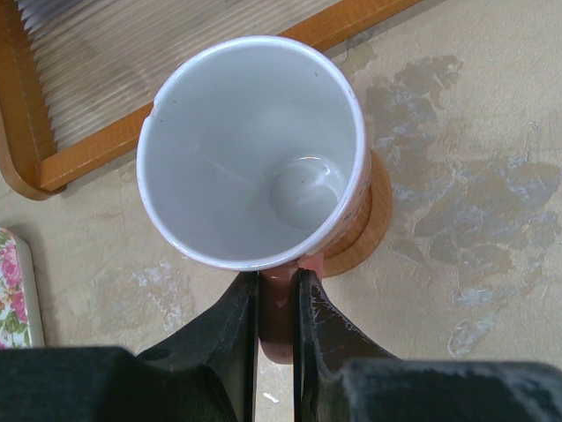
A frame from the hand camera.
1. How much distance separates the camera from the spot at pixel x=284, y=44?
The depth is 5.0 in.
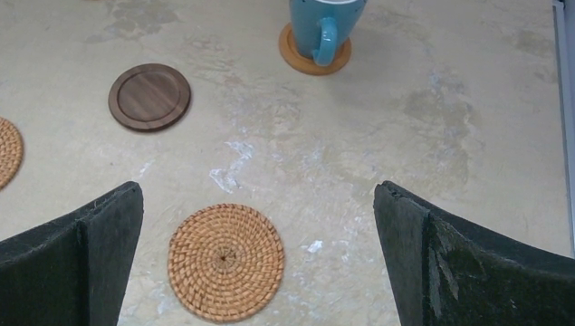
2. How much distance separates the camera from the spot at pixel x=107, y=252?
The depth is 4.4 in.
